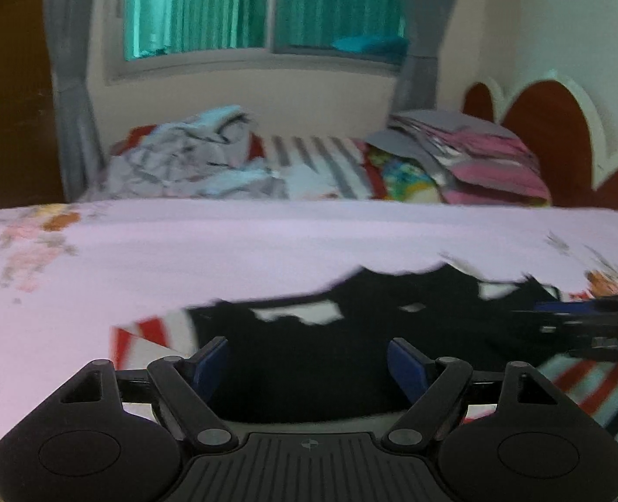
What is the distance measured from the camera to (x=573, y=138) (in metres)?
0.91

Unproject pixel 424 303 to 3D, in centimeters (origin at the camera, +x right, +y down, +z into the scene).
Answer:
(10.5, 4.7, 28.1)

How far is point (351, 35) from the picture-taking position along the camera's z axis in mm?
1516

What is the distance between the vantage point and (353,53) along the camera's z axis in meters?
1.54

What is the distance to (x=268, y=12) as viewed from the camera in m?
1.33

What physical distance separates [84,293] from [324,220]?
27.8cm

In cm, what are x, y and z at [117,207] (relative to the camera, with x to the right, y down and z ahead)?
(-26.0, -6.1, 38.5)

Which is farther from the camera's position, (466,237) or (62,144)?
(62,144)

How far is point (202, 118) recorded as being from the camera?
4.031 feet

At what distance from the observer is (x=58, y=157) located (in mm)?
1350

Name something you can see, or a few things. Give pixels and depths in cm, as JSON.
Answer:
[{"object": "bed", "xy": [223, 247], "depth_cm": 33.2}, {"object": "black garment", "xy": [310, 356], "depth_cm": 22.5}]

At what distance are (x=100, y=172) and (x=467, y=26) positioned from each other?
2.23 metres

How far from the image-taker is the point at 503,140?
0.94 metres

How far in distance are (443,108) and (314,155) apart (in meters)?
0.90

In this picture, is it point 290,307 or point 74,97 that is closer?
point 290,307

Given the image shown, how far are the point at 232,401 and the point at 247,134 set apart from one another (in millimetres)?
1227

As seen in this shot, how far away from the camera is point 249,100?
1521mm

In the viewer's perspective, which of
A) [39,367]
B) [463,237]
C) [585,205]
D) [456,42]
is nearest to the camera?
[39,367]
